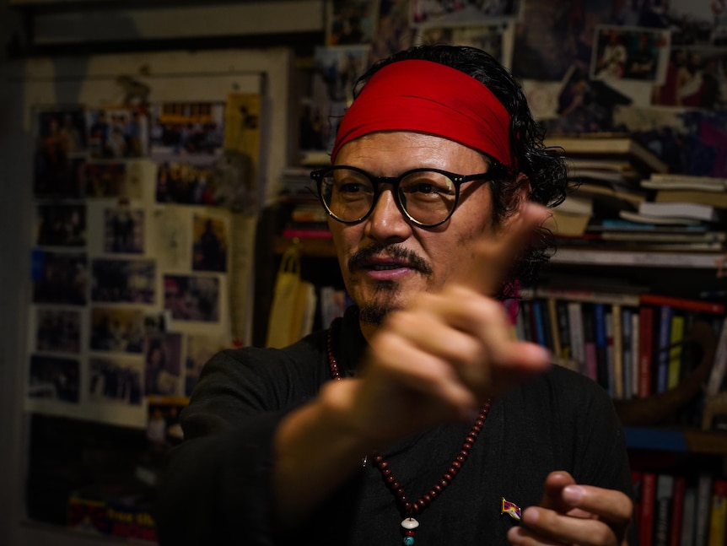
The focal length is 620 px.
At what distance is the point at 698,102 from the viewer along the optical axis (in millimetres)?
1774

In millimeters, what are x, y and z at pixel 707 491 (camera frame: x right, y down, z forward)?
(872, 554, 1584)

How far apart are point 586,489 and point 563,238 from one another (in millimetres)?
1019

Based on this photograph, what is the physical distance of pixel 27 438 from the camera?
2426 millimetres

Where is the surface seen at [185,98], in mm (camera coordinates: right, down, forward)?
(-606, -596, 2131)

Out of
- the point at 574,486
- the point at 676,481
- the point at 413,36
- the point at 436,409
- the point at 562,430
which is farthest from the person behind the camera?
the point at 413,36

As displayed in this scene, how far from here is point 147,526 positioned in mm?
2232

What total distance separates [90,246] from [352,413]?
2122 millimetres

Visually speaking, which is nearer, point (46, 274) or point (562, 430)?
point (562, 430)

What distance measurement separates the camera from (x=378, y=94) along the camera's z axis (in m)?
0.92

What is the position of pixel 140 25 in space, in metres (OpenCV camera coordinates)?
(-0.80, -0.89, 2.24)

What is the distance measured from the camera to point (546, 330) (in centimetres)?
167

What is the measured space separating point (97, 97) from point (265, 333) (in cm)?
113

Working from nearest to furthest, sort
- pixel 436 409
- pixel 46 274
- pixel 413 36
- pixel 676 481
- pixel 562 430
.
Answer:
1. pixel 436 409
2. pixel 562 430
3. pixel 676 481
4. pixel 413 36
5. pixel 46 274

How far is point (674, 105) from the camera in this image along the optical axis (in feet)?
5.87

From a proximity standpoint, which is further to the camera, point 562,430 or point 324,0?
point 324,0

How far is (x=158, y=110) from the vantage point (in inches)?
85.3

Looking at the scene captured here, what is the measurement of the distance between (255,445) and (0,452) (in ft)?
8.00

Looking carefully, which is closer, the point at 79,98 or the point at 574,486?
the point at 574,486

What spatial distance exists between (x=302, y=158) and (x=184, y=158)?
0.43 metres

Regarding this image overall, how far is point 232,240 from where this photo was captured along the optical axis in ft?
6.84

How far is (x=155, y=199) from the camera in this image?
2.20m

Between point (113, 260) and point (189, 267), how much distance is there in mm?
326
